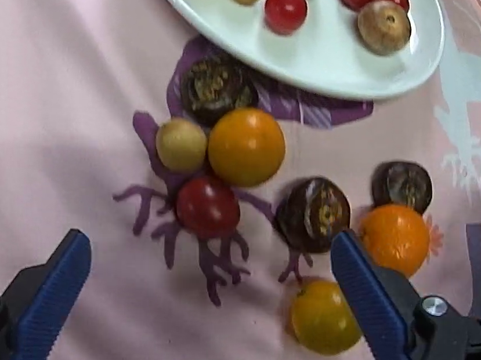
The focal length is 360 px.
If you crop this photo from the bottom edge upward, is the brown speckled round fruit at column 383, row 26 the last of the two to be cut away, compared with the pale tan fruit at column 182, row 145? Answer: Yes.
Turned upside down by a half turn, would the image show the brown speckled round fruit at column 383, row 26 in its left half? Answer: Yes.
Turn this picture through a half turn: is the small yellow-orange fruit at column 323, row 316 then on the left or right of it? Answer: Left.
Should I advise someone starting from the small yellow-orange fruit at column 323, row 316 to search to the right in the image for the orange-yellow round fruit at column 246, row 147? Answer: No.
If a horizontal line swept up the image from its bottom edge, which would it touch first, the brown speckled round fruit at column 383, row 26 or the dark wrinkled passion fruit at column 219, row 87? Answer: The dark wrinkled passion fruit.
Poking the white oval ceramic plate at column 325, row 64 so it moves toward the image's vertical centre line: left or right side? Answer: Right.
